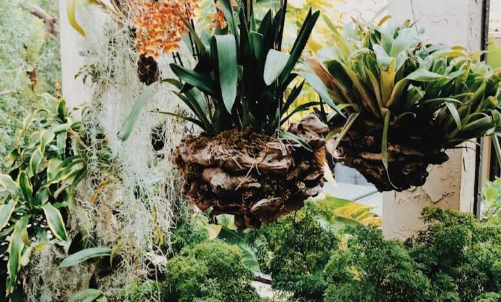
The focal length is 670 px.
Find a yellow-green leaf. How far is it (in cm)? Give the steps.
Location: (16, 251)
Edges: (9, 290), (23, 216)
Span in pixels = √((23 − 9)² + (290 − 216)²) = 75 px
Real span ≈ 26.3 cm
Depth = focal length × real span / span in pixels = 670 × 26.3 / 75 = 234.9 cm
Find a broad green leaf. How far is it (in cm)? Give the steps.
Location: (227, 68)
Edges: (224, 35), (230, 112)
Span in pixels = √((230 − 224)² + (112 − 35)²) = 77 px
Real span ≈ 19.2 cm
Depth = focal length × real span / span in pixels = 670 × 19.2 / 77 = 167.1 cm
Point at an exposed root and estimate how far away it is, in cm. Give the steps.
Location: (252, 171)
Edges: (185, 178), (322, 165)
Span in pixels = √((322 − 185)² + (178 − 165)²) = 138 px
Real span ≈ 35.3 cm
Depth = focal length × real span / span in pixels = 670 × 35.3 / 138 = 171.4 cm
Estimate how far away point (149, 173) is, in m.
2.25
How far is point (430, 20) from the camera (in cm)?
217.5
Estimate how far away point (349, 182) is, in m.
2.72
